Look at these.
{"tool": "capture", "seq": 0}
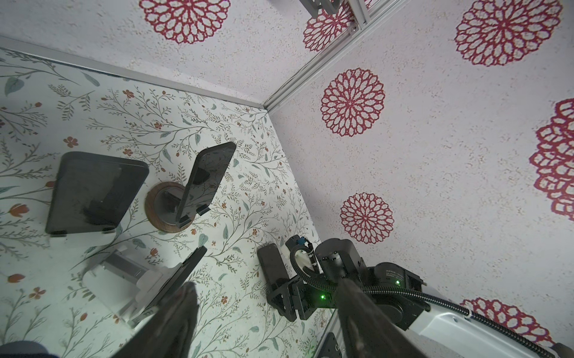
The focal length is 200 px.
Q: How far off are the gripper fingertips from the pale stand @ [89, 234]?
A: Approximately 30.8 cm.
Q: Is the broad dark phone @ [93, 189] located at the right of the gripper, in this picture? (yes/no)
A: No.
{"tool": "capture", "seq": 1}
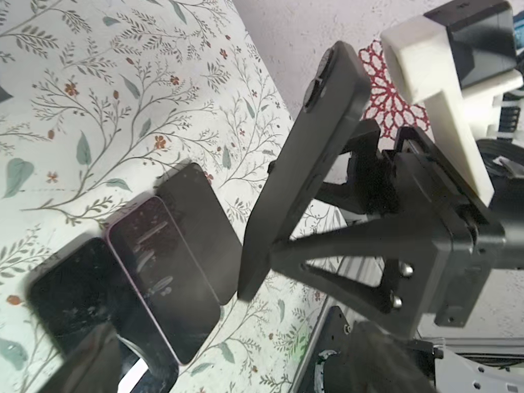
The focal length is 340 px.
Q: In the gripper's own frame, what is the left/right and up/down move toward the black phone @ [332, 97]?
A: Jog 4.6 cm to the right and 3.4 cm up.
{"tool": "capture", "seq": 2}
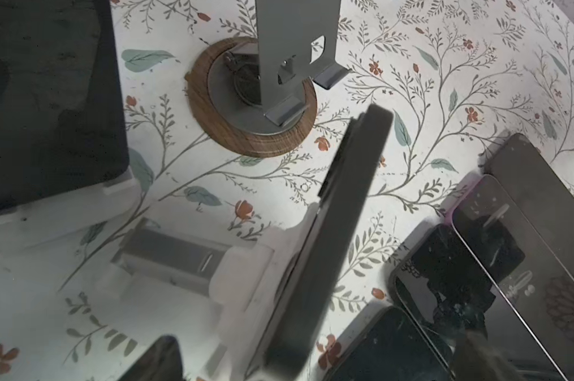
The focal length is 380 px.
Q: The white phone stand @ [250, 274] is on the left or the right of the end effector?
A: Left, judging by the image.
